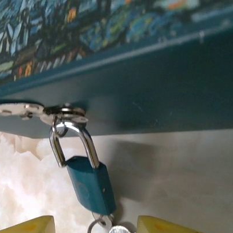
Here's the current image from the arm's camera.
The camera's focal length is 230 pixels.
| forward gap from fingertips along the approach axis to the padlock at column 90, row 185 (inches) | 0.6 |
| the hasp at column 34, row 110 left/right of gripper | left |
